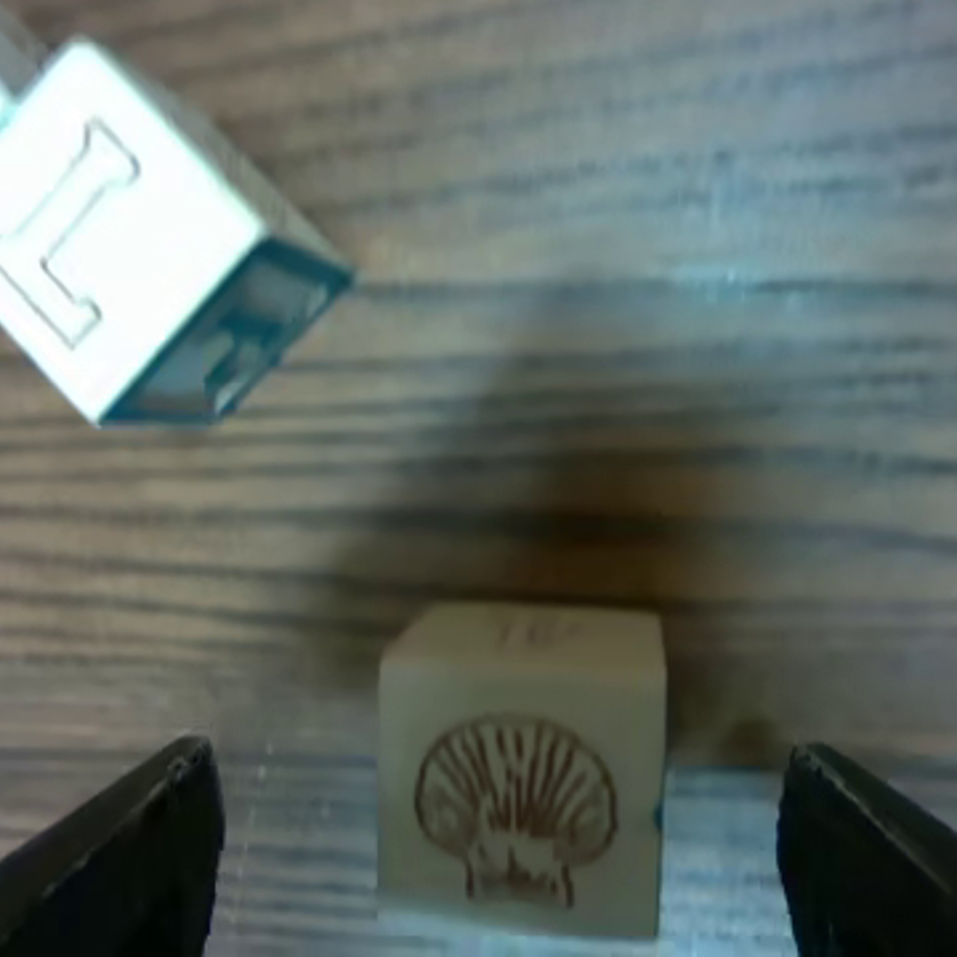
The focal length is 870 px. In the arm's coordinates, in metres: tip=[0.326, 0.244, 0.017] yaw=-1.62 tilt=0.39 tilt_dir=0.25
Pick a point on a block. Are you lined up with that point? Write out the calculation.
Block: pixel (525, 758)
Spot straight below the gripper: (495, 791)
Error right in the image ≈ 0.005 m
Error up in the image ≈ 0.007 m
Image right, in the arm's axes = (cos(yaw), sin(yaw)) = (cos(-1.62), sin(-1.62)) = (-0.049, -0.999)
Image up, in the arm's axes = (-sin(yaw), cos(yaw)) = (0.999, -0.049)
Move = error right · image right + error up · image up = 0.005 · (-0.049, -0.999) + 0.007 · (0.999, -0.049) = (0.007, -0.005) m
New position = tip + move = (0.326, 0.244) + (0.007, -0.005) = (0.333, 0.239) m
Length of the move = √(0.007² + (-0.005)²) = 0.009 m
Lined up (within 0.02 m)? 0.009 < 0.02, so yes
